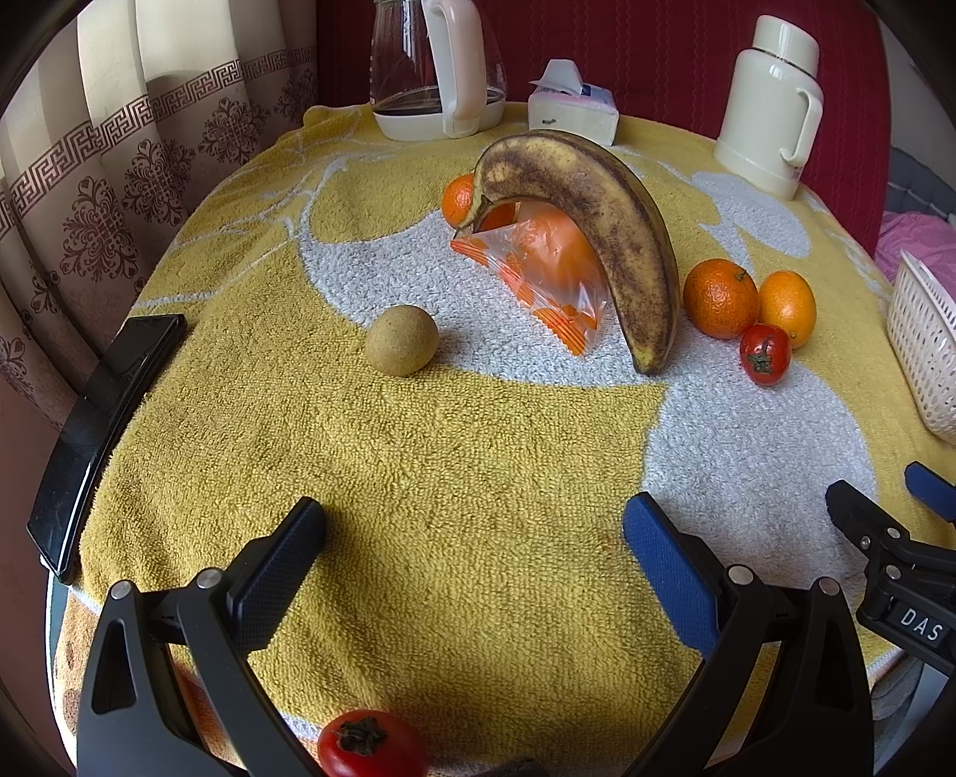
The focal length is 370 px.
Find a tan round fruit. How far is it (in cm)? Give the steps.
Position in the image: (402, 339)
Edges: (374, 368), (428, 313)
Size in the image = sqrt((428 - 374)**2 + (368 - 313)**2) = 77 px
Real size ~ 2.9 cm
Depth = focal length * real size / size in the image = 370 * 2.9 / 77 = 13.9 cm
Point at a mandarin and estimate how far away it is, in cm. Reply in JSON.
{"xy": [720, 297], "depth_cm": 13.2}
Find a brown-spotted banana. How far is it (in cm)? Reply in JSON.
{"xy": [604, 222], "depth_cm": 11.0}
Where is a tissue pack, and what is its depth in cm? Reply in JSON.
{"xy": [571, 108], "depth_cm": 28.0}
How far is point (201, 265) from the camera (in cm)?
20.0
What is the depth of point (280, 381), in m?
0.142
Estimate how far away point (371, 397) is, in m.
0.137
